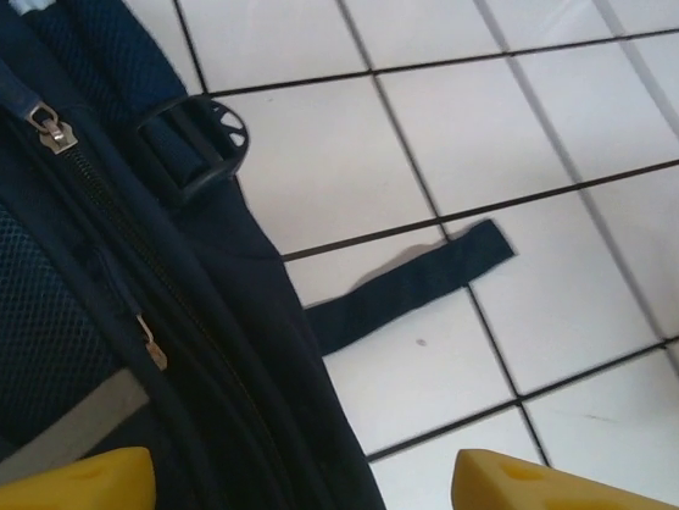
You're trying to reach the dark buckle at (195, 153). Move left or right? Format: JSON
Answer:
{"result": "left"}
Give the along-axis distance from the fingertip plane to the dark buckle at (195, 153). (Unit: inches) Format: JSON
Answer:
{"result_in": 3.6}
